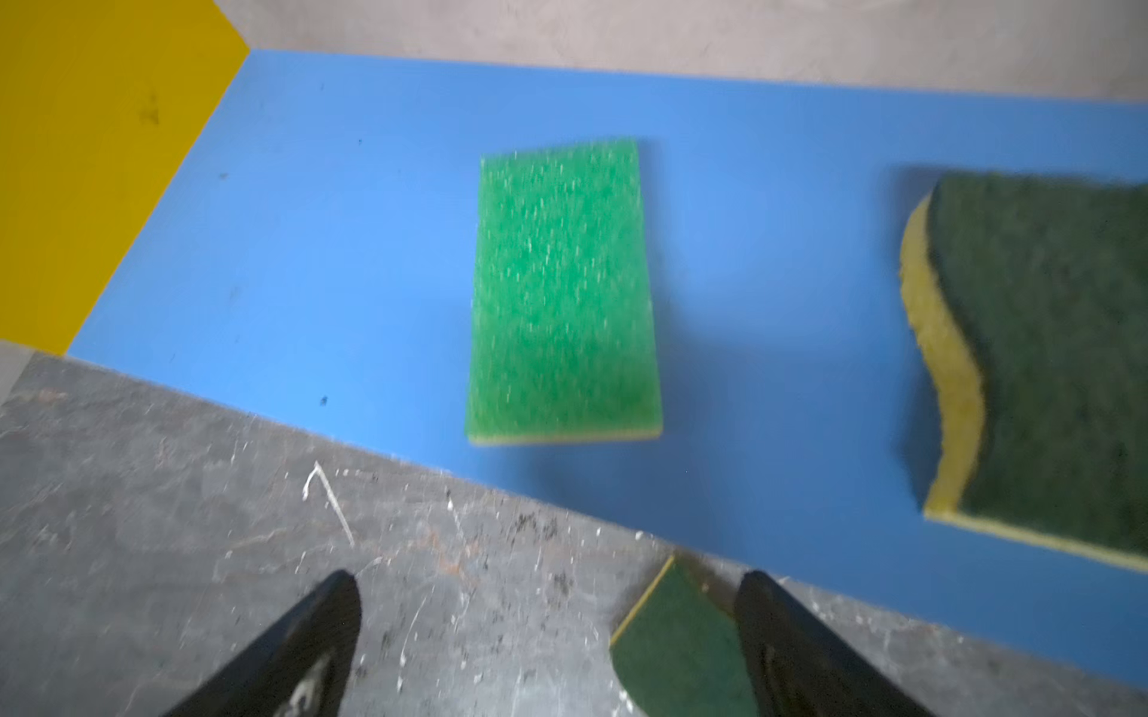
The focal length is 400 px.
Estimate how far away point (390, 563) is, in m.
0.287
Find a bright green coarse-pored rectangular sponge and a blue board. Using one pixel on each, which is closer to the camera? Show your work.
Bright green coarse-pored rectangular sponge: pixel (564, 359), depth ~ 14.7 cm
Blue board: pixel (289, 290), depth ~ 19.4 cm
Compare the depths: 14.7 < 19.4
Closer: bright green coarse-pored rectangular sponge
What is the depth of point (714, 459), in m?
0.144
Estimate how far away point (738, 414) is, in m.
0.148
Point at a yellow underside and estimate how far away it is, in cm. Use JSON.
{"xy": [950, 362], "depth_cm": 13.5}
